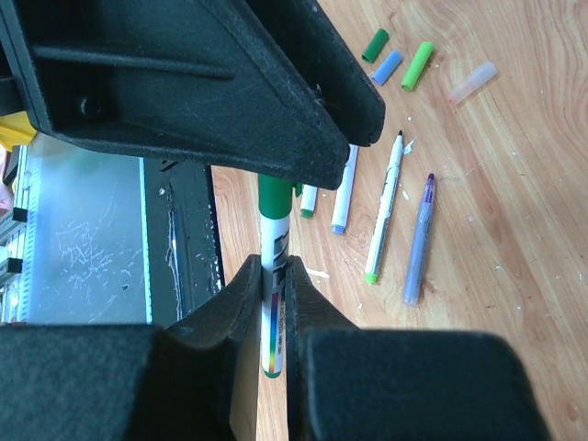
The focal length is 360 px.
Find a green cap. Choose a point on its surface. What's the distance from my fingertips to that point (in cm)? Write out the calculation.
Where the fingertips would meet: at (275, 265), depth ≈ 14.9 cm
Green cap: at (425, 50), depth ≈ 30.9 cm
Forward = object depth - fingertip depth = 30.9 - 14.9 = 16.0 cm
Right of the fingertips ≈ 12.4 cm
Down from the fingertips ≈ -16.6 cm
Straight-line distance = √(forward² + right² + down²) = √(16.0² + 12.4² + (-16.6)²) = 26.2 cm
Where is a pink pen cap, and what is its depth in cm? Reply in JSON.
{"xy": [487, 71], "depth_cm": 28.1}
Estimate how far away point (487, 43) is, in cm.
29.0
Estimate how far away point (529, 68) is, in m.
0.268
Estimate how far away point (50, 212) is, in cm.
67.5
